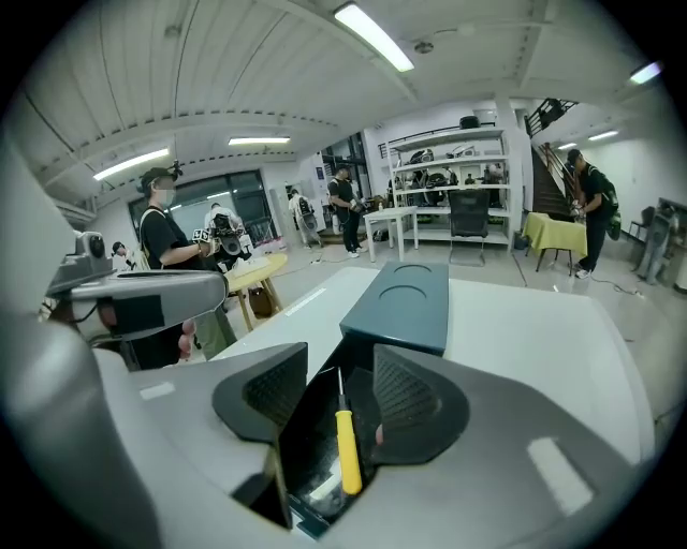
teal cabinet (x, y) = (399, 305)
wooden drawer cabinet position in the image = no wooden drawer cabinet visible
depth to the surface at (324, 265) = 303 cm
